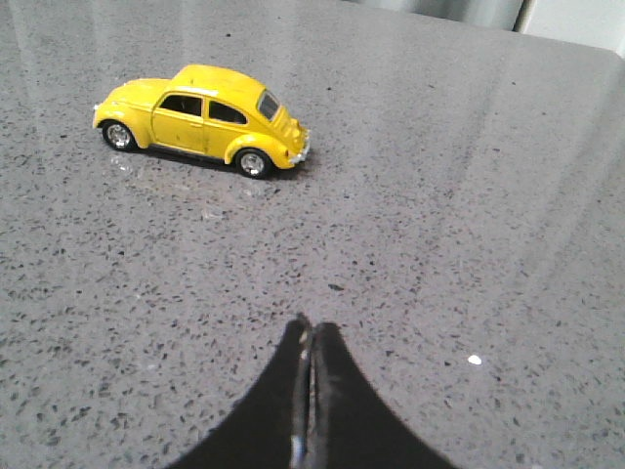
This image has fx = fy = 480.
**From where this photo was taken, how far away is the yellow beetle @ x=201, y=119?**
23.2 centimetres

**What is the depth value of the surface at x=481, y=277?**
21.0 centimetres

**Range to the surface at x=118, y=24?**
39.4 centimetres

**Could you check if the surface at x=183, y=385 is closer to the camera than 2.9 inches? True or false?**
false

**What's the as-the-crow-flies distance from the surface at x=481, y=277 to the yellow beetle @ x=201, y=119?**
14.9 centimetres

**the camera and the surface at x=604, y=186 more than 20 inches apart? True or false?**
false

